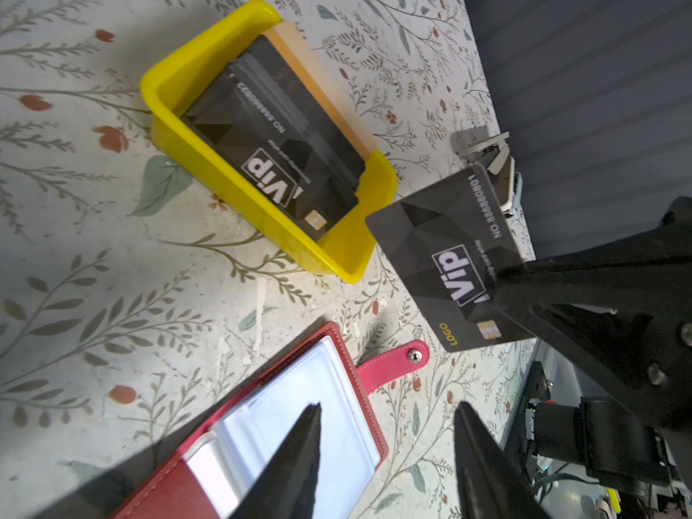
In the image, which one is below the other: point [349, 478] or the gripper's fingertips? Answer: point [349, 478]
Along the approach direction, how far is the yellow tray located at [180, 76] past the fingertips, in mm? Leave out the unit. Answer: 84
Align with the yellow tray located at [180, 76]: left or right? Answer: left
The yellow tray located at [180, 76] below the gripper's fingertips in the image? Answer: no
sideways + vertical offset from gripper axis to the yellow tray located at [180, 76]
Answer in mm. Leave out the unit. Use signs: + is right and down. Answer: -86, -89
